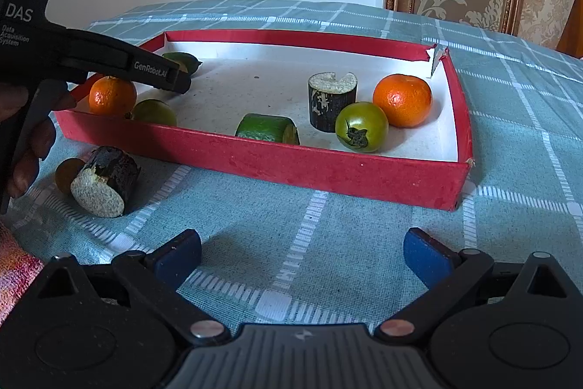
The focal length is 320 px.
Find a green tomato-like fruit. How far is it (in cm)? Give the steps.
Location: (360, 127)
Endpoints: (338, 115), (386, 137)
Size in the image = sqrt((386 - 338)^2 + (137 - 115)^2) = 53 px
Physical size ≈ 3.3 cm
Depth = focal length * physical size / size in the image = 320 * 3.3 / 53 = 19.9 cm
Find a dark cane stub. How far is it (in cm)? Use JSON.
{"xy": [332, 101], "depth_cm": 21.7}
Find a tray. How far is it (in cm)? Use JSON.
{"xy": [328, 166], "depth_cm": 16.9}
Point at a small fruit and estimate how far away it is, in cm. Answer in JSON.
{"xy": [66, 173], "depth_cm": 16.8}
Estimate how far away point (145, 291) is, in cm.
6.5
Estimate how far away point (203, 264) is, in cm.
14.6
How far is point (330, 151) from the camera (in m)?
0.16
